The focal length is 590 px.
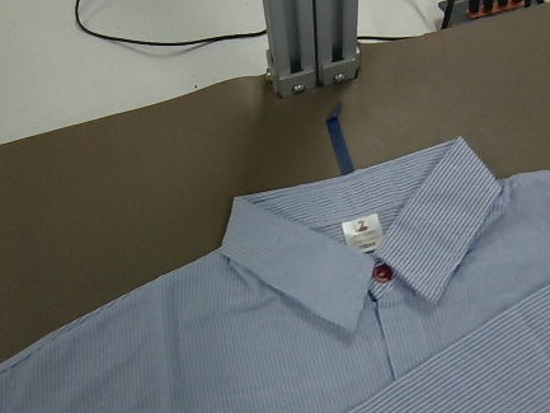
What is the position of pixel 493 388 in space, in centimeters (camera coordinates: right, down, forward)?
(13.1, 10.9, 34.3)

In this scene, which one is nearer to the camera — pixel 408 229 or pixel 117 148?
pixel 408 229

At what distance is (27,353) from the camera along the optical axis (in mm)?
384

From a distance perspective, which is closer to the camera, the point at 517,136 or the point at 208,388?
the point at 208,388

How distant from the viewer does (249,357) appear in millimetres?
369

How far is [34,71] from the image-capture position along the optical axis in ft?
2.117

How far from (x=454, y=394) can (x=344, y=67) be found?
9.63 inches

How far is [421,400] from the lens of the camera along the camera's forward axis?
1.126 ft

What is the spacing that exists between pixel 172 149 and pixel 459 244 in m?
0.221

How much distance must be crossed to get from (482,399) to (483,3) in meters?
0.407

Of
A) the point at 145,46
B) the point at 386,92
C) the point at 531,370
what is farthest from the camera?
the point at 145,46

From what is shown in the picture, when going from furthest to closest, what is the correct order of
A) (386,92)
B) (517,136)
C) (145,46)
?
(145,46) → (386,92) → (517,136)

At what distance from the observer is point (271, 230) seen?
40.3 centimetres

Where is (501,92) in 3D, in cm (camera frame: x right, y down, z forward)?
(17.2, -8.7, 44.4)

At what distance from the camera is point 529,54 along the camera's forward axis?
0.458 meters

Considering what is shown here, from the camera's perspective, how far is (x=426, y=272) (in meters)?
0.374

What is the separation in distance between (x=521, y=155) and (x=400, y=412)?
0.667 ft

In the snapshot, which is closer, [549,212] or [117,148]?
[549,212]

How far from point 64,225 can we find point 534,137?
0.346 m

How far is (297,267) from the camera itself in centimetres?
38.9

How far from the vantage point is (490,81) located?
17.68 inches

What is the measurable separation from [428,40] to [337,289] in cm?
22.6

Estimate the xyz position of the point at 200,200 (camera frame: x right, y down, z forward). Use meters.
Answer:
(-0.054, -0.004, 0.427)
